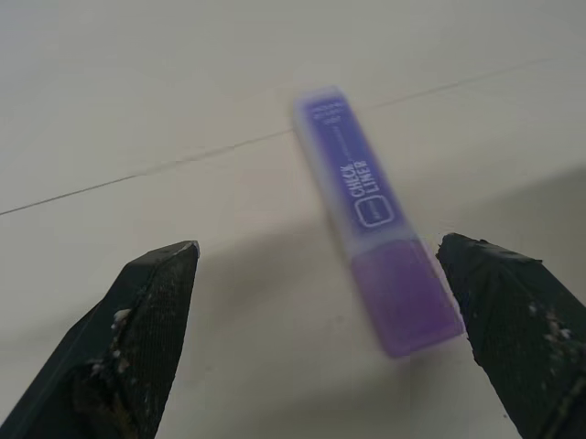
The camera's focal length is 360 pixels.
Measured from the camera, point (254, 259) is 13.6 cm away.
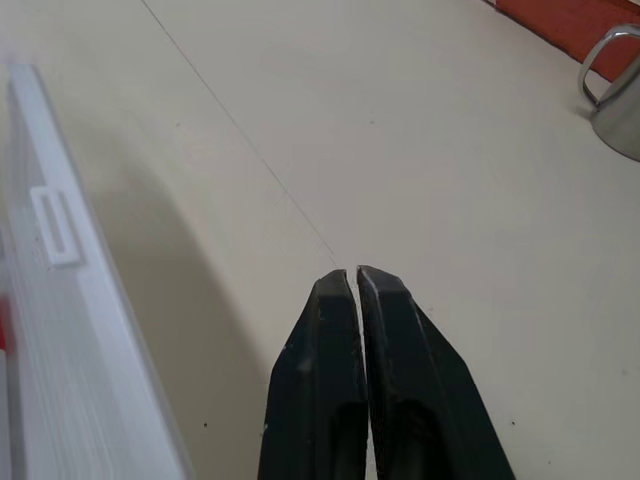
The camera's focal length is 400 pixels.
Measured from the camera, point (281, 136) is 26.6 cm away.
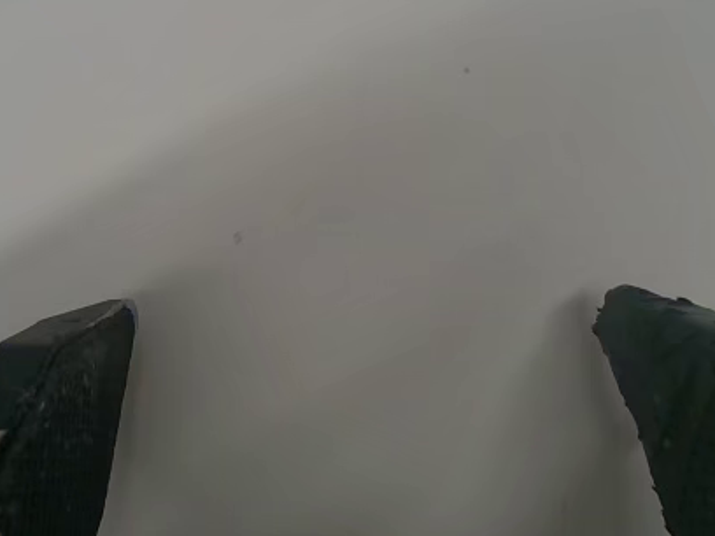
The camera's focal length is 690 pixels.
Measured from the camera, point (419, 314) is 10.8 cm away.
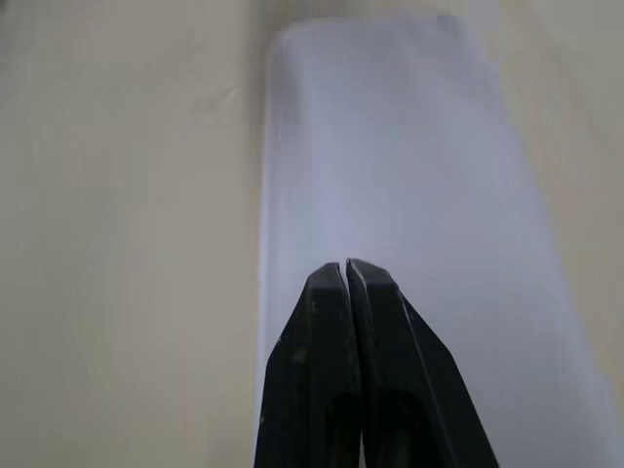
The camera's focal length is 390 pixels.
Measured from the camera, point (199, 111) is 17.8 cm away.
